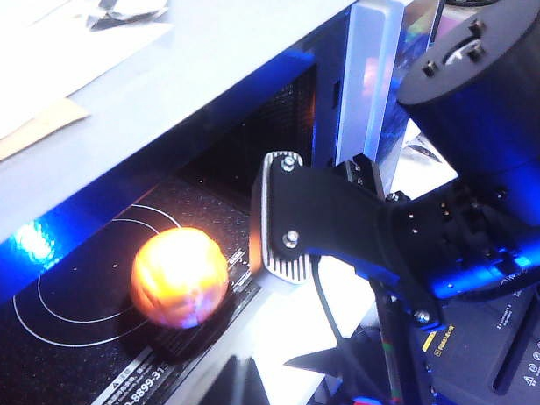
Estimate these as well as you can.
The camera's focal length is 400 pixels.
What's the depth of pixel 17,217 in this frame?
It's 14.5 cm away.

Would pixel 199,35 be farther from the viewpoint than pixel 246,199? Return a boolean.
False

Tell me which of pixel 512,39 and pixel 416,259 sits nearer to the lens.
Pixel 512,39.

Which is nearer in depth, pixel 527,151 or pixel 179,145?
I'd say pixel 527,151.

